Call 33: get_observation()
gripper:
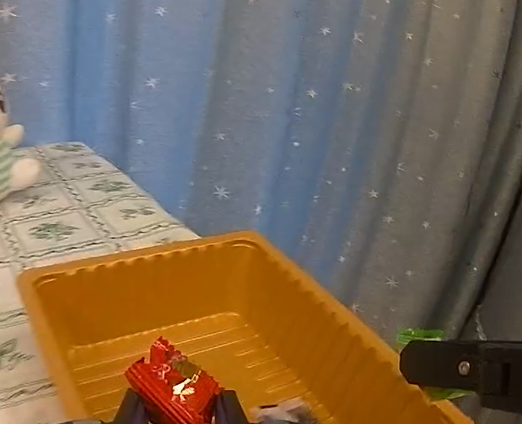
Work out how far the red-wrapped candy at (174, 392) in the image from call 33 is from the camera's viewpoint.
Around 13.2 cm.

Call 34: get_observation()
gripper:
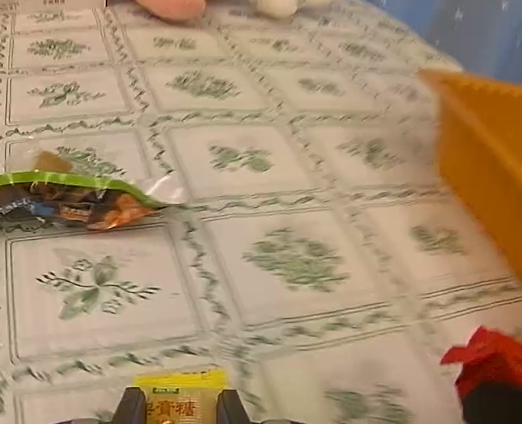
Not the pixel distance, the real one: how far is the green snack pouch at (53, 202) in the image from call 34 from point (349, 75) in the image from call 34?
Around 31.4 cm.

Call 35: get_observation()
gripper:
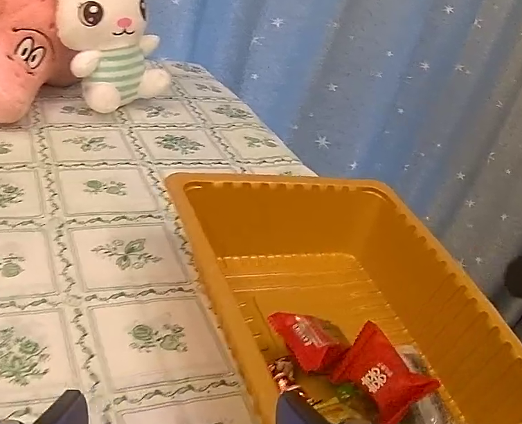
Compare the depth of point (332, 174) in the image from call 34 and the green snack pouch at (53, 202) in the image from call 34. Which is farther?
Point (332, 174) in the image from call 34.

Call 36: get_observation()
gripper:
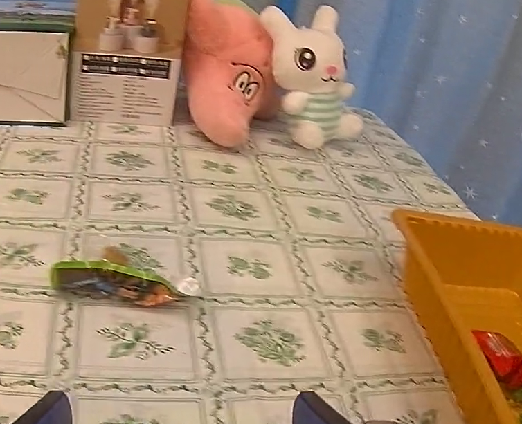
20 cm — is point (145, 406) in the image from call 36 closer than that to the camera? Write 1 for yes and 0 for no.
0

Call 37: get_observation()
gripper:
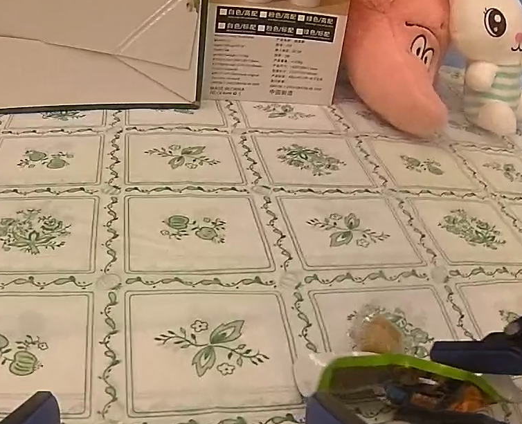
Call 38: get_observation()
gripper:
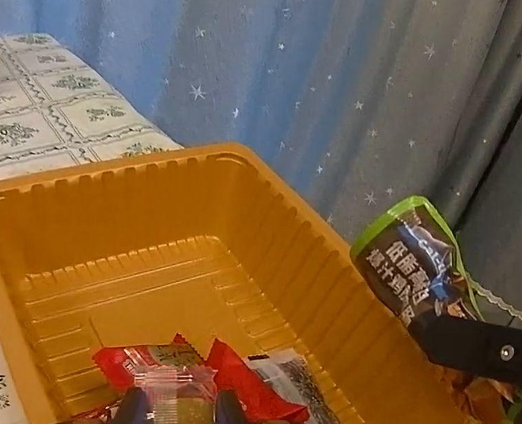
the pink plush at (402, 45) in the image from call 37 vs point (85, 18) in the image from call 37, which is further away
The pink plush at (402, 45) in the image from call 37.

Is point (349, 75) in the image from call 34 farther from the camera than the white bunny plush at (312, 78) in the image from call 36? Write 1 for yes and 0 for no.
0

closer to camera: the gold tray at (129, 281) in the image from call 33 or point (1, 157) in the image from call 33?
The gold tray at (129, 281) in the image from call 33.

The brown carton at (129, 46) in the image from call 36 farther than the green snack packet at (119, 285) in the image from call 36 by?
Around 22.8 cm.

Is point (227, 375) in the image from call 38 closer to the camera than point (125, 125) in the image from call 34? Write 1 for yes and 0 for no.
1

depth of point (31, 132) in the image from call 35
Around 50.8 cm.

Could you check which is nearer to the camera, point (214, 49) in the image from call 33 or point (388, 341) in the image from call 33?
Point (214, 49) in the image from call 33.

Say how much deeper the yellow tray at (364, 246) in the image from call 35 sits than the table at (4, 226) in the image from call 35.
Around 9.7 cm.

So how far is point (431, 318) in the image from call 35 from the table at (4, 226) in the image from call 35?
Around 35.1 cm.

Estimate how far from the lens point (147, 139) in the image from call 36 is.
Around 61.7 cm.

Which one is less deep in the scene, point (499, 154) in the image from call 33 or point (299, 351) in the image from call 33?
Point (299, 351) in the image from call 33.

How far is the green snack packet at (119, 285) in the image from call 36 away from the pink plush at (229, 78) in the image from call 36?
Around 36.8 cm.

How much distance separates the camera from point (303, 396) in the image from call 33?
Around 37.7 cm.

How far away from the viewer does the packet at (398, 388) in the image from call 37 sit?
Around 21.5 cm.

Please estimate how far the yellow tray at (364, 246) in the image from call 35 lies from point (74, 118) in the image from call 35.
Around 34.6 cm.

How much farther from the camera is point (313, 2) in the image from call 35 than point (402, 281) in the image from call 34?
58.6 cm.

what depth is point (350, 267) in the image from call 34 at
Around 27.2 cm.

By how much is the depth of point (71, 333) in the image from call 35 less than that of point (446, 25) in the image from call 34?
56.5 cm.

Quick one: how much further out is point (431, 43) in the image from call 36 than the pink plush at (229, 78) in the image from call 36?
Around 25.7 cm.

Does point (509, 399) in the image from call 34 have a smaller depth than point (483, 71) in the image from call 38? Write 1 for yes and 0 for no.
1

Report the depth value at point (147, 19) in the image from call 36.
Around 58.3 cm.

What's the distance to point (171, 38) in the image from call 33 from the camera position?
Around 84.2 cm.

